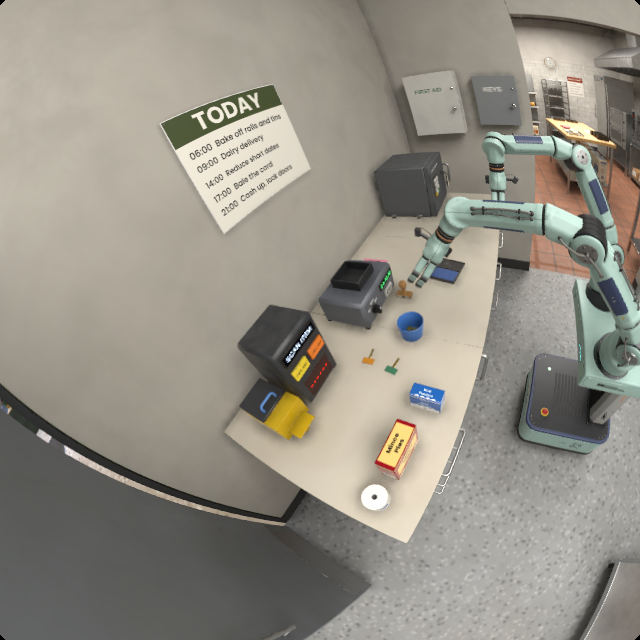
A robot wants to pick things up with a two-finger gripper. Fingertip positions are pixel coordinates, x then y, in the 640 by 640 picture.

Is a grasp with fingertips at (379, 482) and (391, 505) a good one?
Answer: No

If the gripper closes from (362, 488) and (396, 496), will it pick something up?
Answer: Yes

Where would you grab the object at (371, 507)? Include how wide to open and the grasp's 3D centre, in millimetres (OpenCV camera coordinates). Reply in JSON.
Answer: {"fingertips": [[361, 491], [395, 497]], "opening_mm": 87, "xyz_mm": [141, 426, 552]}

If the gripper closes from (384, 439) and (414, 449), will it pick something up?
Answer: Yes

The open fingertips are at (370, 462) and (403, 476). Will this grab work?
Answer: No

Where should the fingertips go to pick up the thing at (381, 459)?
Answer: [[383, 440], [414, 451]]

